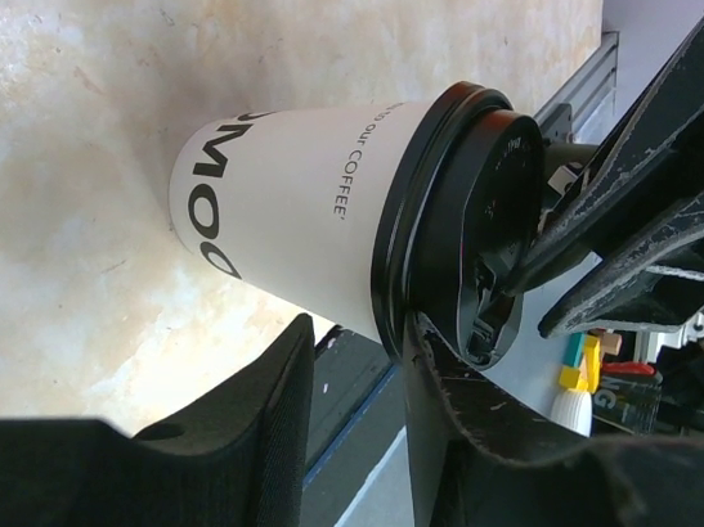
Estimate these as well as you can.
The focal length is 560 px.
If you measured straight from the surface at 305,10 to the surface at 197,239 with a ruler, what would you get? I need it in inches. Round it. Between the surface at 305,10 and the surface at 197,239, the distance is 5 in.
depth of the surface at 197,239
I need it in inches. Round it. The surface at 197,239 sits 8 in from the camera.
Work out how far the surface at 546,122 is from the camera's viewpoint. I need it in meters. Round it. The estimated depth of the surface at 546,122 from the camera is 0.54 m.
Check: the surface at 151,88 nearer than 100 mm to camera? No.
